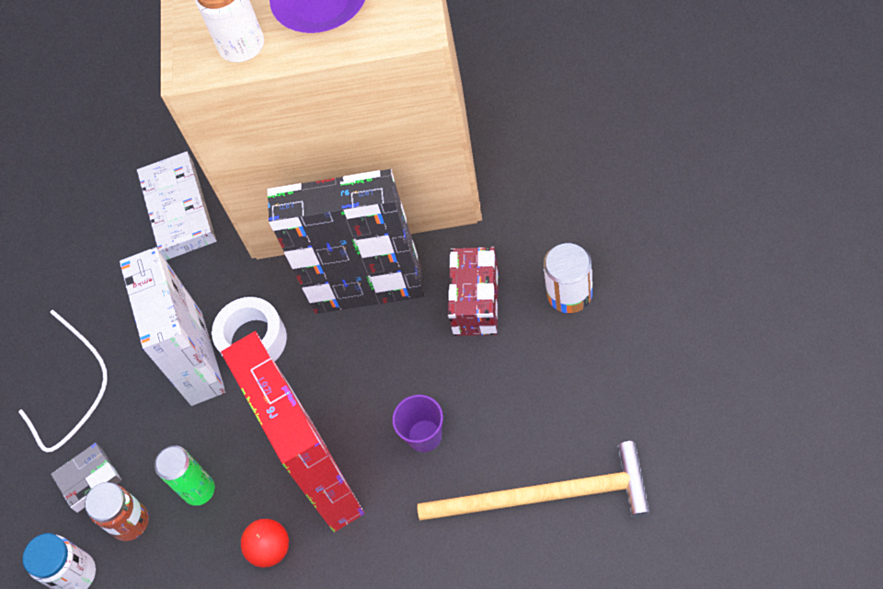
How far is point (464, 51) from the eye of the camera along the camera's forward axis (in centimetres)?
219.2

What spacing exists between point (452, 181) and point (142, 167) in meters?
0.600

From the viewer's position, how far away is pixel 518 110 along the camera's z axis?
2113 mm

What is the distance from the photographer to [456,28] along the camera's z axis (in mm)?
2218

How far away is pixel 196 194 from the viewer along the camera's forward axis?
2.078 metres

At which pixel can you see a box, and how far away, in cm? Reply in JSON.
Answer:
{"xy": [292, 432], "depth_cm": 153.8}

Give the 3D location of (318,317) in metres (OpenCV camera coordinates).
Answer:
(-0.205, 0.038, 1.974)

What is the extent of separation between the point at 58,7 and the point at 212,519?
1152mm

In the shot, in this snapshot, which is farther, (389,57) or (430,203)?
(430,203)

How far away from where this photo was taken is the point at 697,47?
83.70 inches

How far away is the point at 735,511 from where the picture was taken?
1733 mm

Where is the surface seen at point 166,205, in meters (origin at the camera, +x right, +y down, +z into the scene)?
(-0.485, -0.156, 2.075)

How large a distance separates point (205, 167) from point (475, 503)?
65.1cm

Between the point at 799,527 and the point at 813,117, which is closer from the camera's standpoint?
the point at 799,527

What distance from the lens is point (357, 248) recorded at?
5.919 ft

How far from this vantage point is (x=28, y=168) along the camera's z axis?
219.8 centimetres

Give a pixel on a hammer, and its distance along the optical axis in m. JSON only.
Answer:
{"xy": [553, 491], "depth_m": 1.757}

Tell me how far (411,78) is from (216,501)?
72.4 centimetres

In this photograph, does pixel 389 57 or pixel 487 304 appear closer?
pixel 389 57
